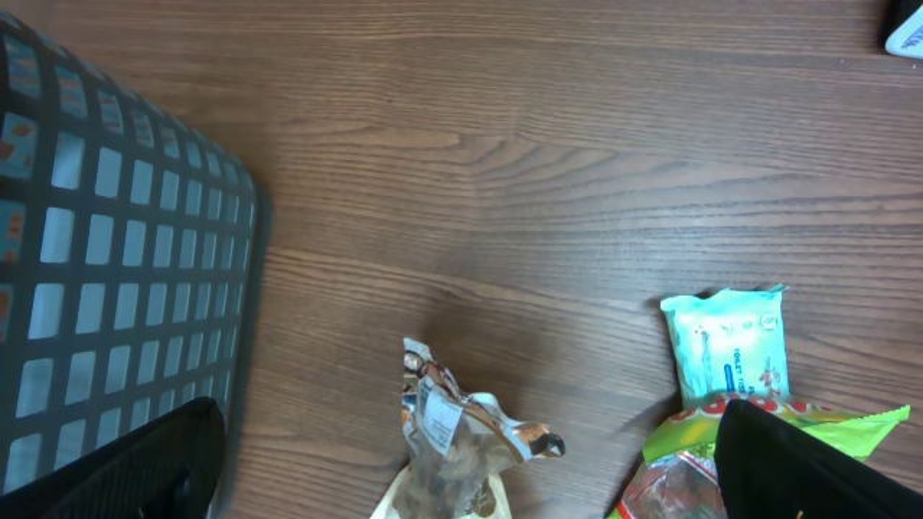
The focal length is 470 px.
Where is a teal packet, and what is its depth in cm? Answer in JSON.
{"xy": [726, 325], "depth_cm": 32.4}
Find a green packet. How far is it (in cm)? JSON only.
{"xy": [851, 431], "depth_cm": 26.8}
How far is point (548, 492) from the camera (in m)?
0.374
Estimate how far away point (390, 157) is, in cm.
41.3
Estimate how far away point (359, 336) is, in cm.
40.9
